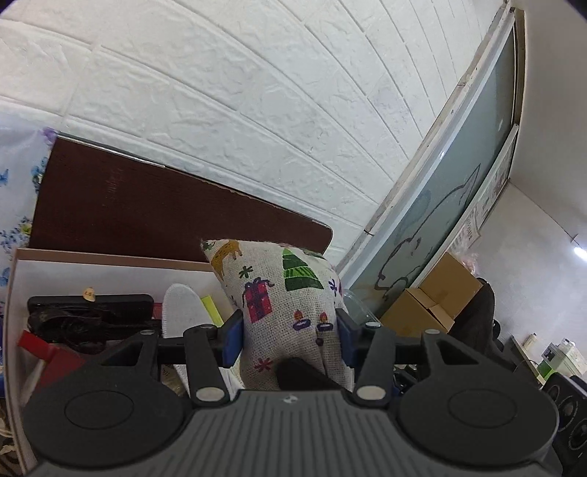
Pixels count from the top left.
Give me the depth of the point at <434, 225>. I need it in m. Somewhere near 1.068 m.
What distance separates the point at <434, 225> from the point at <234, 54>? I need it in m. Roughly 1.077 m.
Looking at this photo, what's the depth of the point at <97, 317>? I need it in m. The depth is 0.207 m.
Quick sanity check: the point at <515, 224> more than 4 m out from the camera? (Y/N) N
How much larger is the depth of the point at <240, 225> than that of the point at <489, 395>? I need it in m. Close to 0.328 m.
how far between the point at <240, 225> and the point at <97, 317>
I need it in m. It comes to 0.227 m.
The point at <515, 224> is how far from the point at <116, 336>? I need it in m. The distance is about 2.645 m.
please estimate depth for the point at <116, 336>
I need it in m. 0.233 m from the camera.
